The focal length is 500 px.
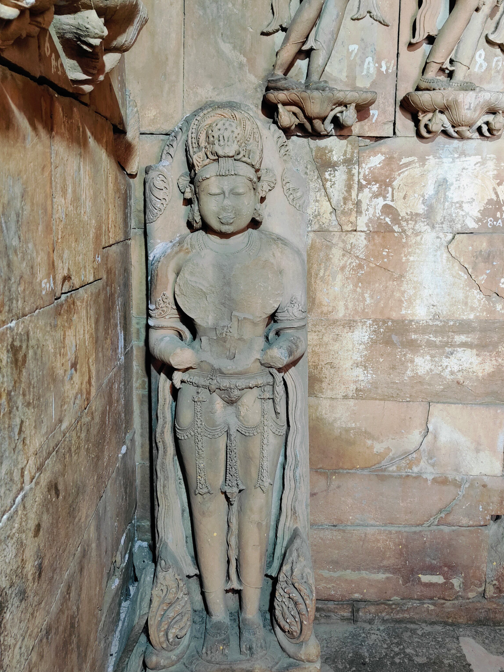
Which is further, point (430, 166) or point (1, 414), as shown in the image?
point (430, 166)

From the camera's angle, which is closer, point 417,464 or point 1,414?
point 1,414

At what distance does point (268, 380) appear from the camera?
2.79 m

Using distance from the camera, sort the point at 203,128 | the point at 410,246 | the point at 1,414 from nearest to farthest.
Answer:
the point at 1,414, the point at 203,128, the point at 410,246

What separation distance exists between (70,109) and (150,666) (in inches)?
113

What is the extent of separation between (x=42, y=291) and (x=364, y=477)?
255 cm

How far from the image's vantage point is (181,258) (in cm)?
281

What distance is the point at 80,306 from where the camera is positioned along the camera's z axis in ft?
7.36

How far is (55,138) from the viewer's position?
1.88 meters

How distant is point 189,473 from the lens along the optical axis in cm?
287

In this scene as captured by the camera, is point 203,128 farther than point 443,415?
No

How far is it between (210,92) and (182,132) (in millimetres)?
362

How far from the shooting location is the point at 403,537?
3560mm

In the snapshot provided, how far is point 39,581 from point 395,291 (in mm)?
2499

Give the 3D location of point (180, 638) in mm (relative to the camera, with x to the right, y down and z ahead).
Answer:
(-403, 1678, 2928)

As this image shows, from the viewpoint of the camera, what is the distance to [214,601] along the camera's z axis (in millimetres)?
2983

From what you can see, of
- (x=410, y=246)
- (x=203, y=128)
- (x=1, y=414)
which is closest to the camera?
(x=1, y=414)

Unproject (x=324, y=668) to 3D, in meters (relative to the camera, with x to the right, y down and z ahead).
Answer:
(0.45, 2.07, 3.31)

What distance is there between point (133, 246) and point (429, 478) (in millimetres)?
2522

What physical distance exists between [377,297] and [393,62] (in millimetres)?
1469

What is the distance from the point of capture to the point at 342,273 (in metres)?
3.25

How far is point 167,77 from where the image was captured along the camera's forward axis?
298cm

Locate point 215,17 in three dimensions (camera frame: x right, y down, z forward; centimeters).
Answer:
(-22, -195, 291)
